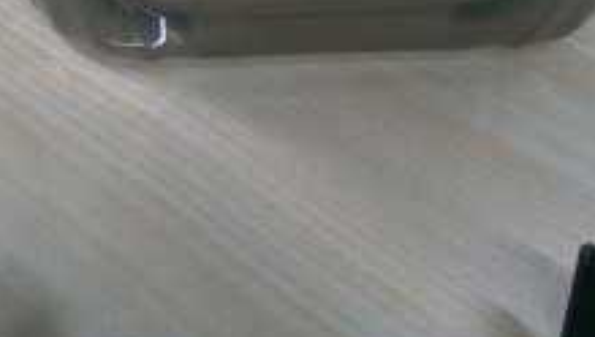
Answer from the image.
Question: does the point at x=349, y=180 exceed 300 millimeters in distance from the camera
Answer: No

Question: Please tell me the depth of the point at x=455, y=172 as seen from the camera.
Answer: Approx. 120 millimeters

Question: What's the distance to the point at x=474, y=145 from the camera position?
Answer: Approx. 124 millimeters

